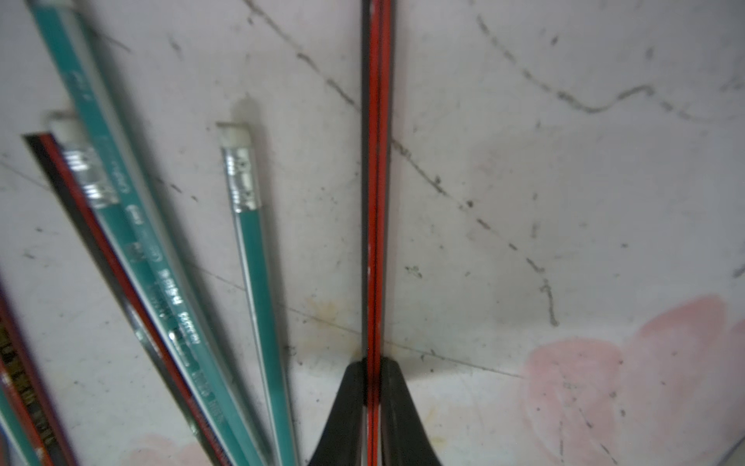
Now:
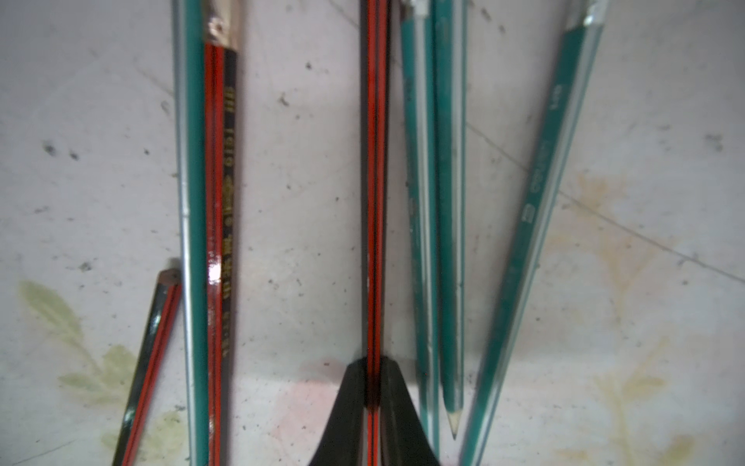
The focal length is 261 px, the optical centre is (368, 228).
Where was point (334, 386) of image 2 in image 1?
[166, 453]
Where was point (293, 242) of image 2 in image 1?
[83, 354]
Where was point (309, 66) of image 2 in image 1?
[39, 229]
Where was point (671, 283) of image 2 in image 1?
[420, 370]
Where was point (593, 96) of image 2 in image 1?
[294, 244]
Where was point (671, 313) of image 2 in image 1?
[430, 391]
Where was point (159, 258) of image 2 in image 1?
out of view
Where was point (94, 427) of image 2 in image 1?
out of view
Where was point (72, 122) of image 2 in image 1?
out of view
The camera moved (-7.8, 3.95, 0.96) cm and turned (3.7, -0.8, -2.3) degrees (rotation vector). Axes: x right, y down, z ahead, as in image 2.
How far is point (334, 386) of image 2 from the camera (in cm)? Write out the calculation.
Same point in image 1: (166, 453)
Lens distortion: small, but non-square pixels can throw off triangulation
Depth by eye ≈ 9.9 cm
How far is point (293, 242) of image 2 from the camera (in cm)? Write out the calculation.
Same point in image 1: (83, 354)
Lens distortion: small, but non-square pixels can throw off triangulation
Depth by eye ≈ 8.1 cm
